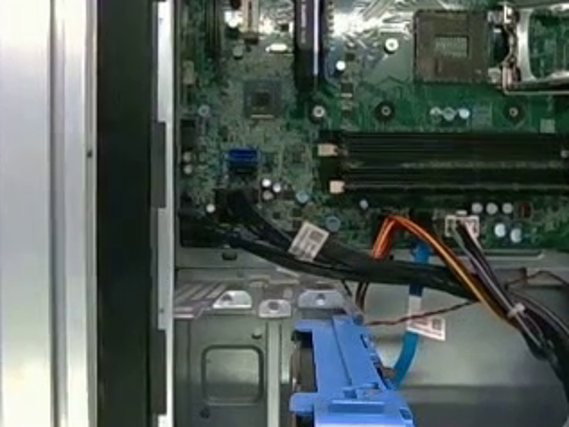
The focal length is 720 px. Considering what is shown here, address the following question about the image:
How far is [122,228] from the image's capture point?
0.845 ft

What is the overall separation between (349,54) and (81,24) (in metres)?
0.162

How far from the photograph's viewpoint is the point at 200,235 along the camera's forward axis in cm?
40.2

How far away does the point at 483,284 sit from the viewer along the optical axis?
0.361 meters

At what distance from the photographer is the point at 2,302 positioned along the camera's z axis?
1.418 feet

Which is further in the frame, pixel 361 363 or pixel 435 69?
pixel 435 69

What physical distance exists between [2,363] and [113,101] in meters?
0.244

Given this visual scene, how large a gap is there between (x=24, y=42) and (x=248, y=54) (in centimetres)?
13.8

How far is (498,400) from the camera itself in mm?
430

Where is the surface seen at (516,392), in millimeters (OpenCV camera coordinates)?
(142, 109, 429)

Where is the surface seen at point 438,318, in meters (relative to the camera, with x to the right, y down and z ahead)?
(0.081, 0.055, 0.373)

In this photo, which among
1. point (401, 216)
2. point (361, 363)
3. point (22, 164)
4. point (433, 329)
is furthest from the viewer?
point (22, 164)

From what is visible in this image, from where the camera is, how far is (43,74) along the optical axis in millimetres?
434

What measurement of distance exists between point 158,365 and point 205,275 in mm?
159

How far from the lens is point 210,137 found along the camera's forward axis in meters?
0.413

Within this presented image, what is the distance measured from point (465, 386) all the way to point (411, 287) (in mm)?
100

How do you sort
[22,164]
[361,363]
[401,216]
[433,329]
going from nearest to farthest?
[361,363] → [433,329] → [401,216] → [22,164]

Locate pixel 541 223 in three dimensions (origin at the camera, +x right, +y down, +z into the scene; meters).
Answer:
(0.150, 0.006, 0.412)

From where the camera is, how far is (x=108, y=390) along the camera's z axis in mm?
256

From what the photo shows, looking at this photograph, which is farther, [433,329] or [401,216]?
[401,216]

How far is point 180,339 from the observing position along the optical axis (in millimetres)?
426

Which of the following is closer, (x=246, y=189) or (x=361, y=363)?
(x=361, y=363)

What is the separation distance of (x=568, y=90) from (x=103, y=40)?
0.879 ft
